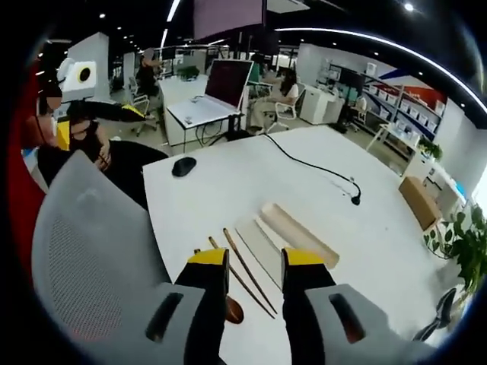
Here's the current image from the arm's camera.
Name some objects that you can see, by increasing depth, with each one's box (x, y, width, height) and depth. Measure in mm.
- black computer mouse: [172, 157, 24, 20]; 495 mm
- black monitor: [205, 59, 48, 49]; 673 mm
- green potted plant: [177, 66, 22, 15]; 2442 mm
- black monitor: [161, 47, 15, 13]; 2830 mm
- black monitor: [339, 68, 25, 24]; 2901 mm
- white cabinet: [299, 85, 38, 40]; 3170 mm

